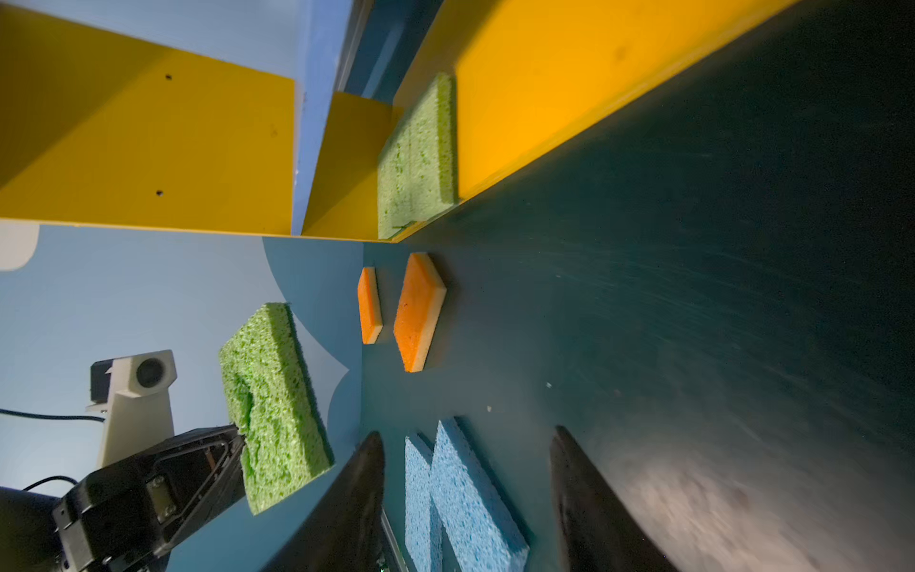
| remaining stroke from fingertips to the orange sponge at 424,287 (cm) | 23 |
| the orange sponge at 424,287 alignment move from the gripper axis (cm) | 3 to the left / 8 down |
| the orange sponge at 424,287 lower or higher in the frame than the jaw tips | higher |
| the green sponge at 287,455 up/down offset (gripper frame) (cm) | 10 down |
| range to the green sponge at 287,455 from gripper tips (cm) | 16 |
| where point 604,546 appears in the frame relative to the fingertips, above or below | below |
